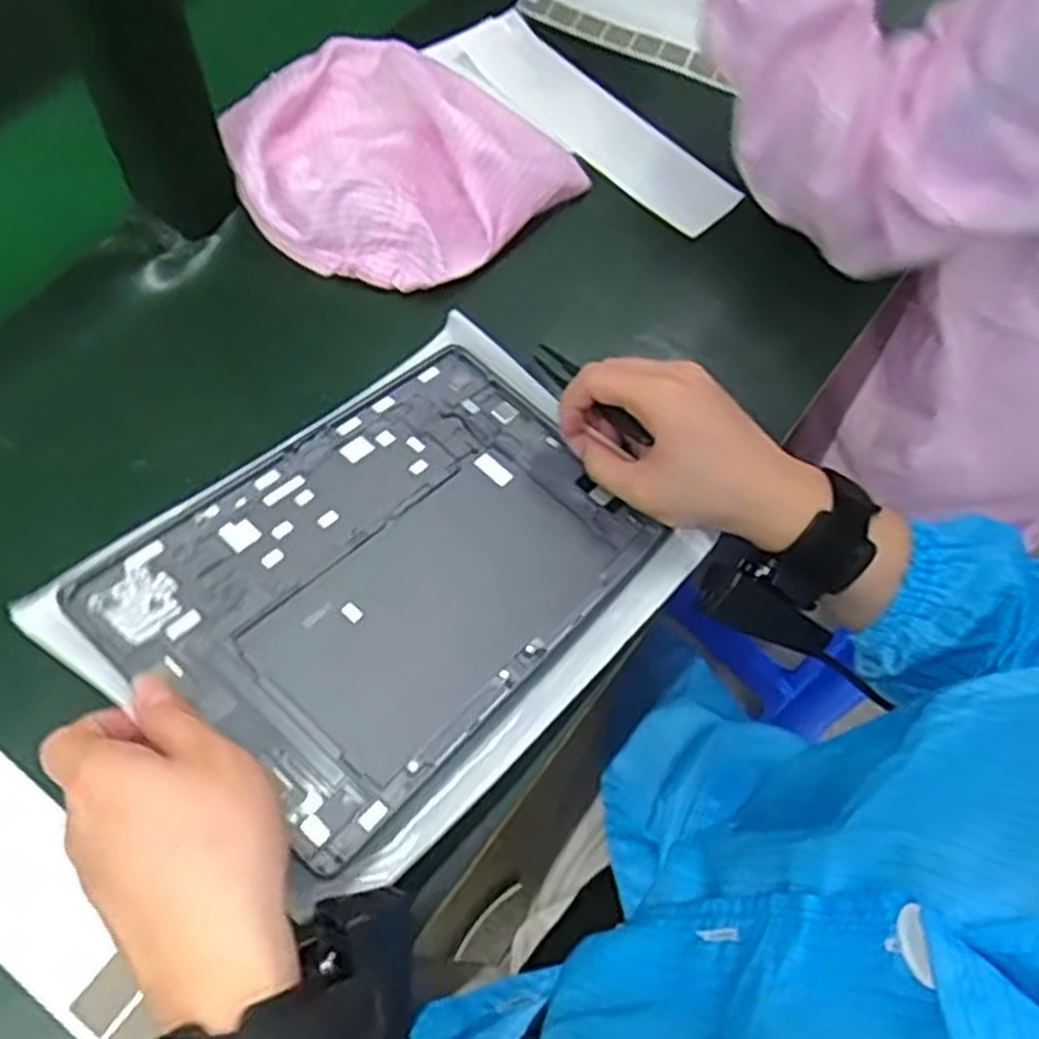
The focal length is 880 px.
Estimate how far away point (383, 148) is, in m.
0.53
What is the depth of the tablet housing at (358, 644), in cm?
43.1
